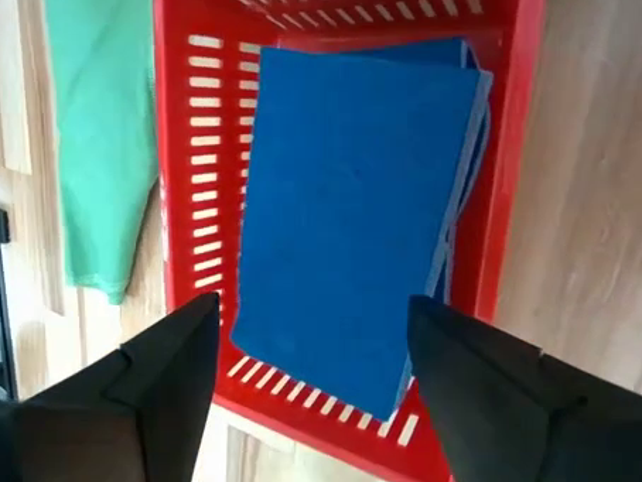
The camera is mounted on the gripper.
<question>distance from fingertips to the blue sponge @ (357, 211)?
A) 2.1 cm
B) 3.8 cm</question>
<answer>B</answer>
